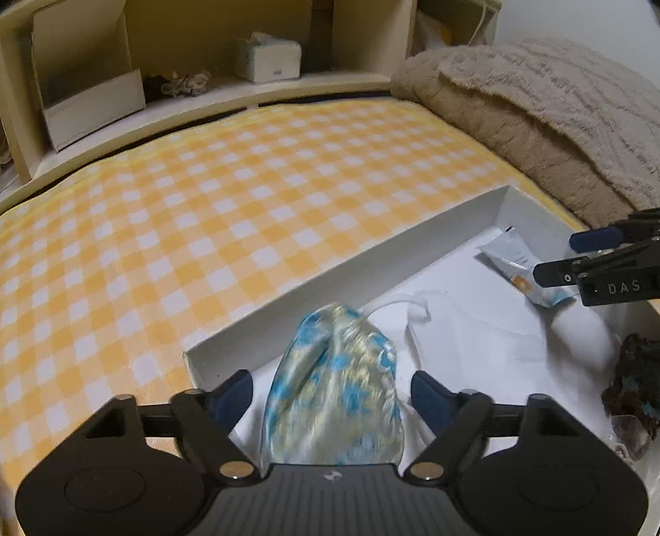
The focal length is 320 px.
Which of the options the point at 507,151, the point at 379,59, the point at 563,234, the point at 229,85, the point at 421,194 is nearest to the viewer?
the point at 563,234

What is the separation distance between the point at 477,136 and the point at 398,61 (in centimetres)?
24.9

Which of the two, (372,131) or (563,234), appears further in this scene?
(372,131)

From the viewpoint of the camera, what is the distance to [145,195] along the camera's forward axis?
0.927ft

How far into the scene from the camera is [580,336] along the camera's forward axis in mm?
210

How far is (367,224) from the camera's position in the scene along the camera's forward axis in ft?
0.913

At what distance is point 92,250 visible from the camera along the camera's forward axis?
22.8cm

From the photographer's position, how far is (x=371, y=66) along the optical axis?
61.6 cm

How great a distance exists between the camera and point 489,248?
0.875 feet

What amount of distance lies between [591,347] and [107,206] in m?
0.471

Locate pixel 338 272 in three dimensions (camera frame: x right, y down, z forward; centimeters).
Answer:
(0.5, 0.3, 18.2)

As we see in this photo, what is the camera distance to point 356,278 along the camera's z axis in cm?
19.5

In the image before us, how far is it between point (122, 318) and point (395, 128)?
0.415 metres

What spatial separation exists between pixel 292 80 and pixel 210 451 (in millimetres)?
601

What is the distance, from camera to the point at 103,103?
0.360 m

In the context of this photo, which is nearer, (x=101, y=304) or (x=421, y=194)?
(x=101, y=304)

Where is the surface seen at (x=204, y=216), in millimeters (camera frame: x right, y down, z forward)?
(-110, -47, 268)

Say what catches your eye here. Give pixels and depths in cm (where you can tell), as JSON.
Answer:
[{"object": "blue-and-gold satin pouch", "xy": [333, 392]}, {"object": "white box", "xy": [354, 262], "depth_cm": 18.7}]
